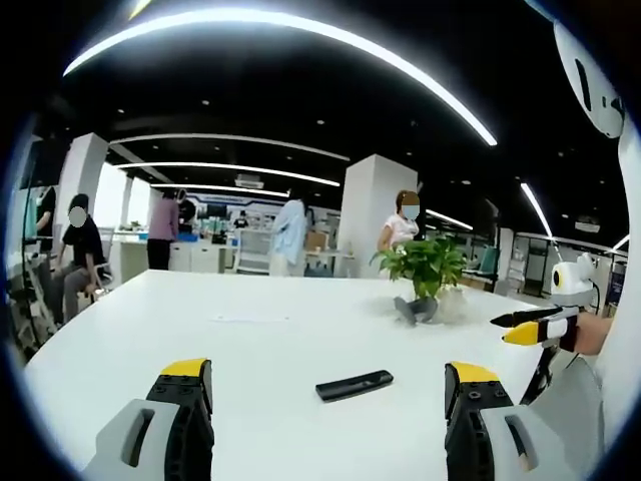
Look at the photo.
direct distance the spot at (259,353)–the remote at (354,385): 21 cm
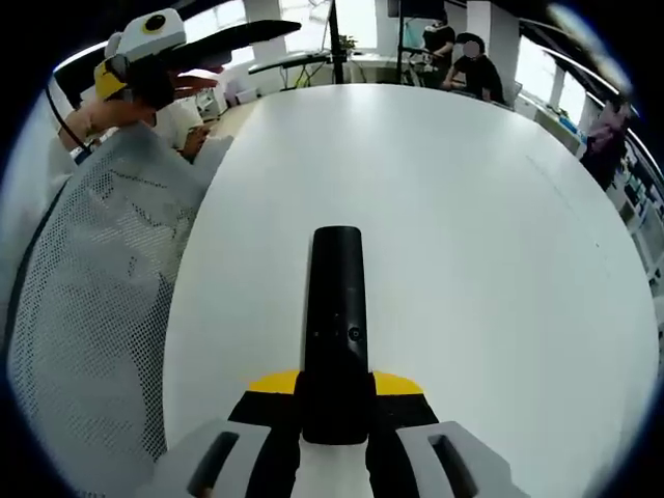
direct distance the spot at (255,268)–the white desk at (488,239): 22 cm
